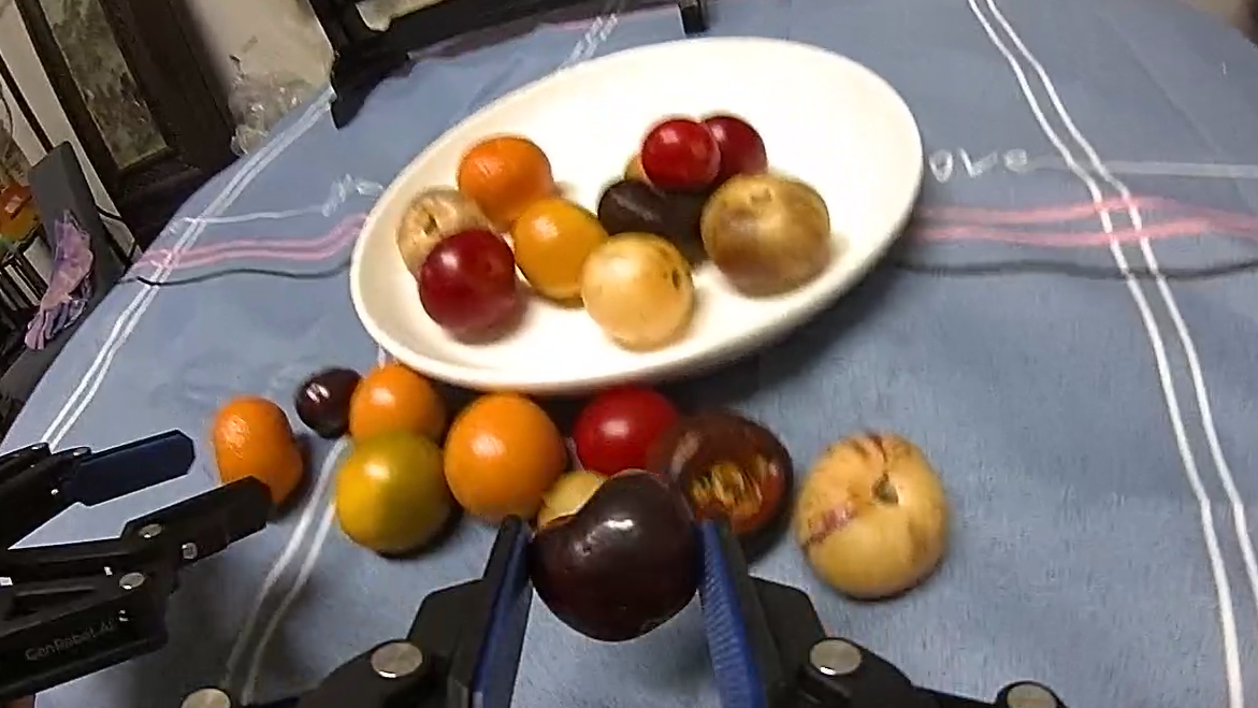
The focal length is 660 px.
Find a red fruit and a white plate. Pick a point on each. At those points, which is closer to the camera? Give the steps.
Red fruit: at (678, 153), depth ≈ 23.4 cm
White plate: at (833, 124), depth ≈ 28.4 cm
Compare the depths: 23.4 < 28.4
Closer to the camera: red fruit
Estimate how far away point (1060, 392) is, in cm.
17.3
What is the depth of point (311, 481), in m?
0.243
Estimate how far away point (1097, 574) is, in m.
0.134
